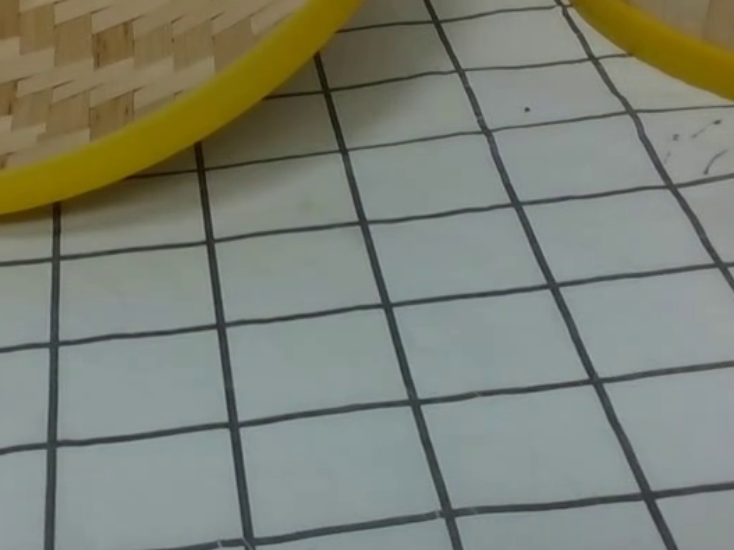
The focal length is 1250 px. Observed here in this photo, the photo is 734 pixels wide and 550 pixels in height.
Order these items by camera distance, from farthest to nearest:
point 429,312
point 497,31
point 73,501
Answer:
point 497,31, point 429,312, point 73,501

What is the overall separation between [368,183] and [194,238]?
0.060 metres

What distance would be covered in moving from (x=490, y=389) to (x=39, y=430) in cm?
11.8

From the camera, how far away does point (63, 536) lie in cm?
29.1

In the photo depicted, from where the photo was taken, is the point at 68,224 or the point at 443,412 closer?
the point at 443,412

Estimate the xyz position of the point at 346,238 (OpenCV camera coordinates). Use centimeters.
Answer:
(-0.6, -1.1, 38.1)

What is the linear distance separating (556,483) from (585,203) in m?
0.116

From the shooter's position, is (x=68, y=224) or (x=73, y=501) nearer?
(x=73, y=501)

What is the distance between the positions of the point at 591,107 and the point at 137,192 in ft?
0.508

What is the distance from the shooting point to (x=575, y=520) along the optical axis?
29.6 cm

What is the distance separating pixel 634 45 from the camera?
0.459 metres

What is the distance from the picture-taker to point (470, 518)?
296 millimetres

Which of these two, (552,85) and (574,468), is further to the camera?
(552,85)

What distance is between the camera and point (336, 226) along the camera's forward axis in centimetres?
38.6

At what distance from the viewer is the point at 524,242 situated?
37.9 cm

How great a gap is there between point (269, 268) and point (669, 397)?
0.387ft

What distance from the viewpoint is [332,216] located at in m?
0.390

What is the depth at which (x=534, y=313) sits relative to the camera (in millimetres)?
354

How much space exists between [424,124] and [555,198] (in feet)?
0.188

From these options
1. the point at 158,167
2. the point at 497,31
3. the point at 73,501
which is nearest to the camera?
the point at 73,501

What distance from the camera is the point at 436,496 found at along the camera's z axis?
301mm

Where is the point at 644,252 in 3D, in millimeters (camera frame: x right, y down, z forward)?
(80, -6, 375)

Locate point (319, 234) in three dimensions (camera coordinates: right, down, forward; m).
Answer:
(-0.014, -0.012, 0.383)
